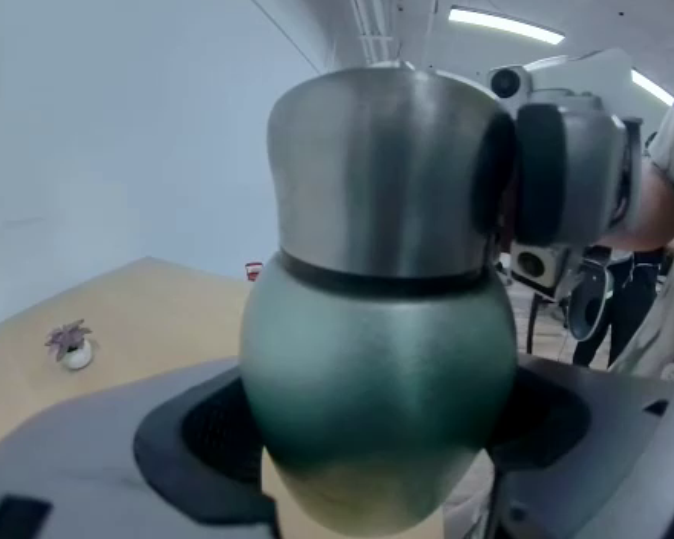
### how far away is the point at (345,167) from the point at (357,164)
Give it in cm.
0.5 centimetres

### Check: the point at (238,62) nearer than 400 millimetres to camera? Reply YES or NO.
NO

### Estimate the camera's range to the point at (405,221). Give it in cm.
7.8 centimetres

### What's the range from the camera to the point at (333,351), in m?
0.087 metres

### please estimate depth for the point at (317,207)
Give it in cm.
8.6 centimetres

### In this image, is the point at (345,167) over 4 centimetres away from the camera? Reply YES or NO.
YES

